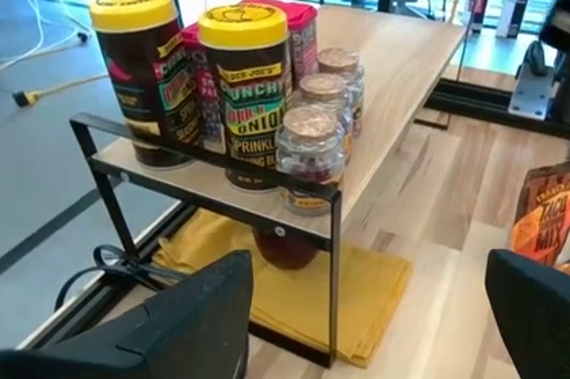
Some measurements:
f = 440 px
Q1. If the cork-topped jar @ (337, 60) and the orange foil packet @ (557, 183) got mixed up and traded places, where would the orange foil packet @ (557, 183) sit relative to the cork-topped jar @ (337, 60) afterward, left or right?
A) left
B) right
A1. A)

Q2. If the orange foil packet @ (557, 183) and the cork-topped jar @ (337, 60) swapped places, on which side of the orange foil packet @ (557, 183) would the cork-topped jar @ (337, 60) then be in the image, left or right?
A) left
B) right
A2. B)

